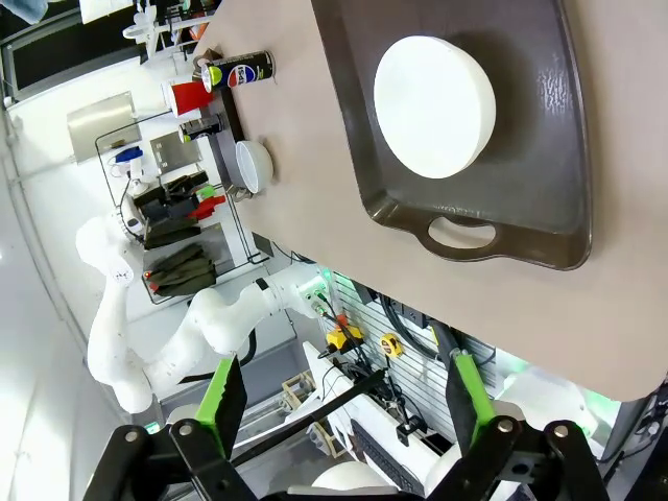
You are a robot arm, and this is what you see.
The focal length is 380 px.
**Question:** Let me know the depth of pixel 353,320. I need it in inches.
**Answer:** approximately 43.3 inches

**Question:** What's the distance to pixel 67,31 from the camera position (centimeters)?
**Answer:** approximately 294.6 centimeters

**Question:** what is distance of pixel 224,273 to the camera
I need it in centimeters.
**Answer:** approximately 467.7 centimeters

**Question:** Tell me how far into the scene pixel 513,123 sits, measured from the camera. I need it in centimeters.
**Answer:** approximately 26.4 centimeters

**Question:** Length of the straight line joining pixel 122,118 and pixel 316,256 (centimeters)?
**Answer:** approximately 398.8 centimeters

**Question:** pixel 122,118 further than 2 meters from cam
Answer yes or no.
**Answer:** yes

